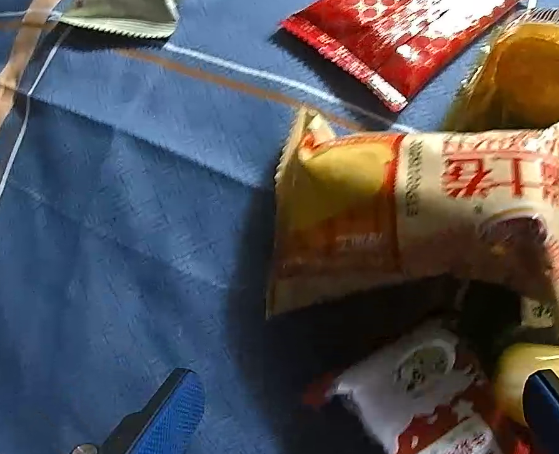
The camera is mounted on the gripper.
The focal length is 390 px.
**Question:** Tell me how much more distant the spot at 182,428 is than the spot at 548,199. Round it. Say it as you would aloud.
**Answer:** one inch

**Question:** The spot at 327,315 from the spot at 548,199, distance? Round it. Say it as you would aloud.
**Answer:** three inches

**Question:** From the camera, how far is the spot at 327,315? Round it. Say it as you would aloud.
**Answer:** five inches

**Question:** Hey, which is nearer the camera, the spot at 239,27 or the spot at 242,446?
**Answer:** the spot at 242,446

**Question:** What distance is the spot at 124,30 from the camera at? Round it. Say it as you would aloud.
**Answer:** six inches

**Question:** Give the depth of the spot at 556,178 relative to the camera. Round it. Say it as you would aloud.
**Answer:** three inches

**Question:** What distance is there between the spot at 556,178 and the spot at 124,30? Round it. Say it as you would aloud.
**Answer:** seven inches

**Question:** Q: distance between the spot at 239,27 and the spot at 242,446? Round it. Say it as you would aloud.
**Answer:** six inches

